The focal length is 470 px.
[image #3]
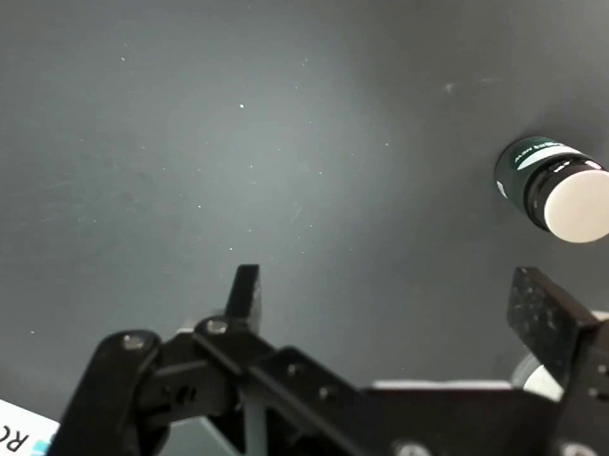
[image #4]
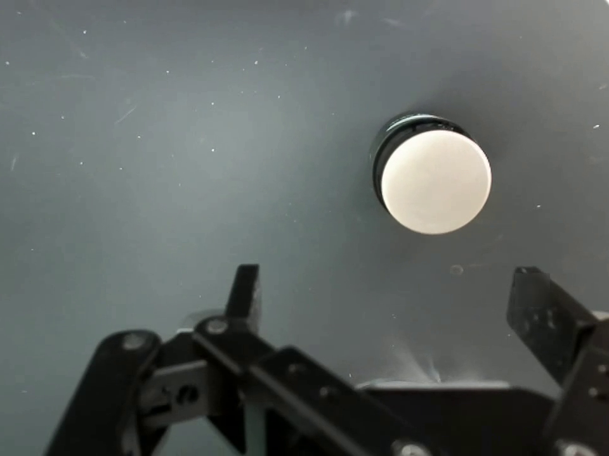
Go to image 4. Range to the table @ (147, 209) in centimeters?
Approximately 39.2 cm
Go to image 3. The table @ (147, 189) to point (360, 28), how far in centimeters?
Approximately 26.6 cm
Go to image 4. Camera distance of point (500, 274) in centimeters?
Approximately 37.2 cm
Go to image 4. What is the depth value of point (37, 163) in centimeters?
Approximately 39.1 cm
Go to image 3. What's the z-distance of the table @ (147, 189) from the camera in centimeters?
Approximately 48.9 cm
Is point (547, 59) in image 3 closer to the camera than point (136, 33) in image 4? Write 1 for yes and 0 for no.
0
